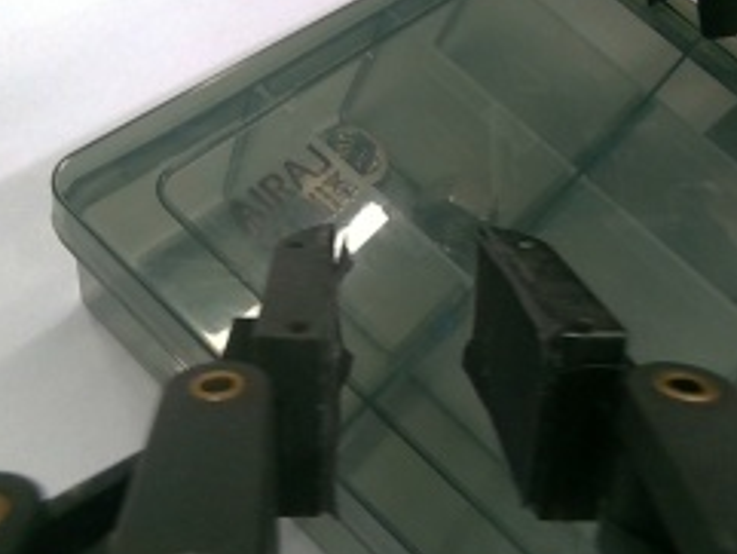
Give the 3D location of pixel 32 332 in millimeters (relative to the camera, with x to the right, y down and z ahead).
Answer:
(-73, 12, 141)

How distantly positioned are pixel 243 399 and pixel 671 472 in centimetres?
4.2

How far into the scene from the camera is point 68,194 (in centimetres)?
11.7

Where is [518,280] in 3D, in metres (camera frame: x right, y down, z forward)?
(0.021, 0.000, 0.093)

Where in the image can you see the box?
[610, 169]

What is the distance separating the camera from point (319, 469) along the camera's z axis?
7.8 cm

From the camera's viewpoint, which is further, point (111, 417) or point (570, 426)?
point (111, 417)

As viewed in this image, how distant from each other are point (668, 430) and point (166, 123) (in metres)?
0.104

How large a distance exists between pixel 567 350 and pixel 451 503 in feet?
0.287

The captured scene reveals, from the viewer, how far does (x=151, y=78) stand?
0.187m

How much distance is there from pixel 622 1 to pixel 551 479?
188mm

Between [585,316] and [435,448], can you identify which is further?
[435,448]

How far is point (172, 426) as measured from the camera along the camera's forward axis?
0.063 m

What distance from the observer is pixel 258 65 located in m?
0.144

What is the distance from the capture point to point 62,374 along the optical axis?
0.457 ft

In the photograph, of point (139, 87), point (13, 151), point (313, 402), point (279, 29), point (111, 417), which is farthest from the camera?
point (279, 29)

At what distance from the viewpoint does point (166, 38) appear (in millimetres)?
196

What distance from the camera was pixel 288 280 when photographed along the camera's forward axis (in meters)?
0.089
